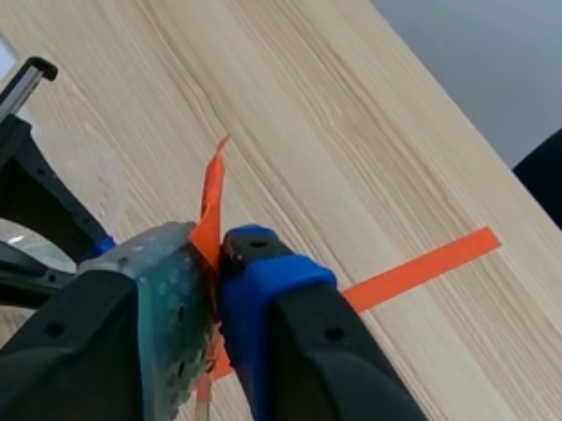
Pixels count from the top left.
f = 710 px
From the viewpoint of this photo, the point at (561,396) is 504 millimetres away.
The distance separating the point at (426,313) and the point at (211,141) is roughly 210 millimetres.
The camera sees the point at (516,360) at a depth of 511 millimetres.
The point at (480,259) lies at a distance from the point at (561,396) of about 118 millimetres.
The Euclidean distance from the point at (516,360) to the point at (373,403) measures 475 millimetres.
